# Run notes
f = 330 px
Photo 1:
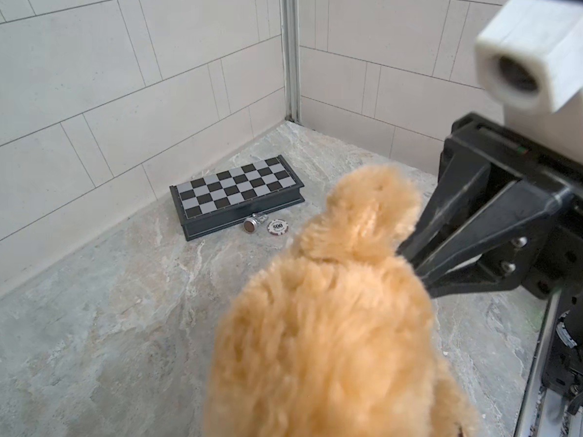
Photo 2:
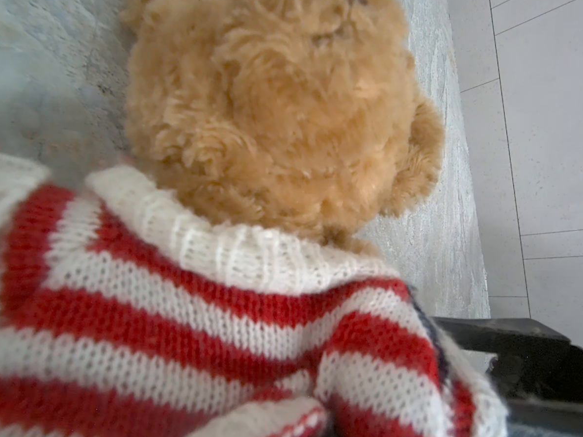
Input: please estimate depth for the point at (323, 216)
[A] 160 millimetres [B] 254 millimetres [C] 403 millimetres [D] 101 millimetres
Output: D
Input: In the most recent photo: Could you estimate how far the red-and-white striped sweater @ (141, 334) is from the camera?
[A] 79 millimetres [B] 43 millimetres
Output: A
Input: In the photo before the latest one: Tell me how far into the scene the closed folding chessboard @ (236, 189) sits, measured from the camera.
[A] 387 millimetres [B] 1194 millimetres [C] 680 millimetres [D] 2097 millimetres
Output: C
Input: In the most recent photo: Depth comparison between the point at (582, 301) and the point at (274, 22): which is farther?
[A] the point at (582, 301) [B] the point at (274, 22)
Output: A
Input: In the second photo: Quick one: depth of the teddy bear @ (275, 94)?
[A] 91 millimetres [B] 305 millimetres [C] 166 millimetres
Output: A
